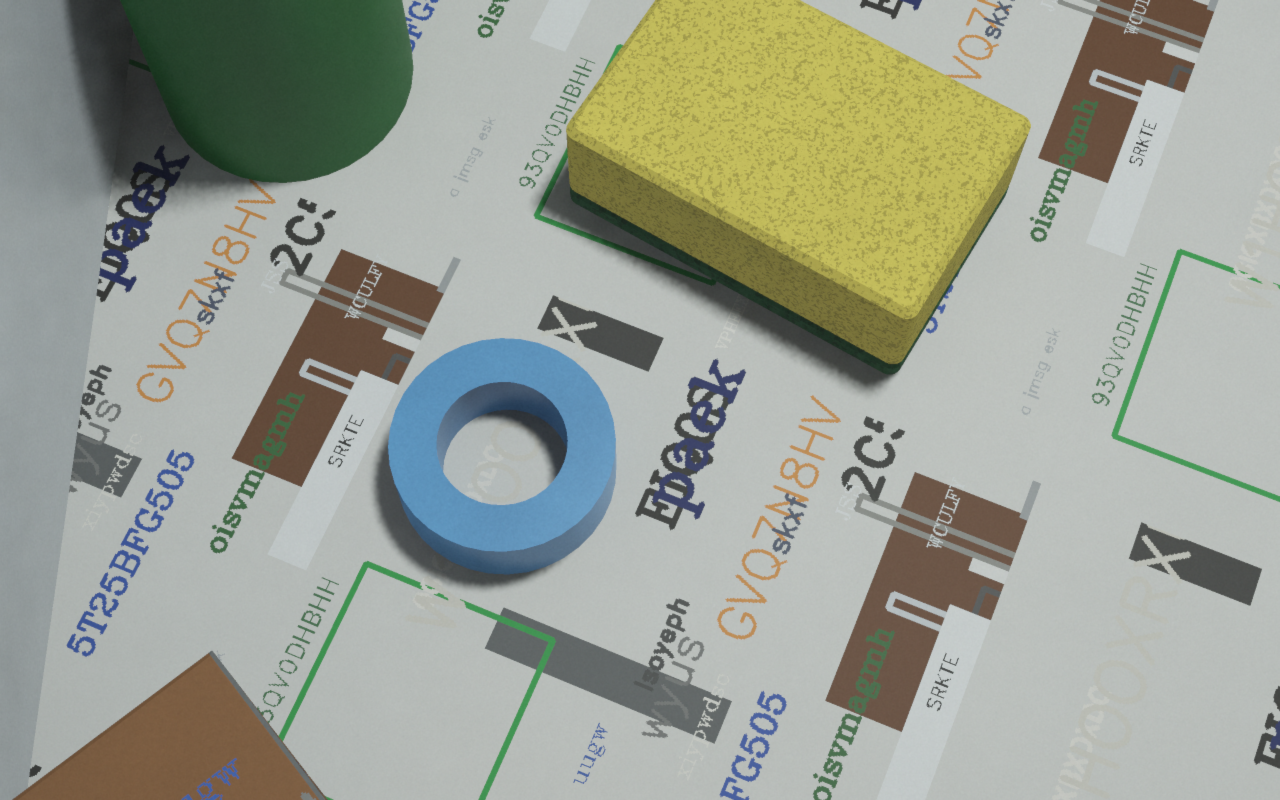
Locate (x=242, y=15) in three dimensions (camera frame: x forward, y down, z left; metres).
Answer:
(0.464, -0.088, 0.091)

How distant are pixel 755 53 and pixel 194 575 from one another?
19.1 cm

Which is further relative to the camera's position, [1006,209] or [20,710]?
[1006,209]

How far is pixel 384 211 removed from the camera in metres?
0.537

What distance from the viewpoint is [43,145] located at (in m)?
0.479

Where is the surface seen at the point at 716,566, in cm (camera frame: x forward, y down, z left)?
(50.1, 4.1, -1.9)

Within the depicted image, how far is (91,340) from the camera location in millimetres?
523

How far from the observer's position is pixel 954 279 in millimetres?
528

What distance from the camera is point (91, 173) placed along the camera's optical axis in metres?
0.520

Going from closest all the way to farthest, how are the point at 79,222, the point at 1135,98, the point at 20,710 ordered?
the point at 20,710, the point at 79,222, the point at 1135,98

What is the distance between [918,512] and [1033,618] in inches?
1.51

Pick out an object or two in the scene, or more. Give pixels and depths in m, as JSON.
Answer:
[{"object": "sponge", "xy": [796, 165], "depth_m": 0.499}]

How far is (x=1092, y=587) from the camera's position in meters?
0.499

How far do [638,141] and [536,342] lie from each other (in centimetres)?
5.6

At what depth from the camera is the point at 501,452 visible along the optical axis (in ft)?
1.680

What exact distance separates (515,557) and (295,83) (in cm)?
12.8

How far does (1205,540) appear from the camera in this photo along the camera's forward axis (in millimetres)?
504

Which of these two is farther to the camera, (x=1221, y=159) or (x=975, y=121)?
(x=1221, y=159)
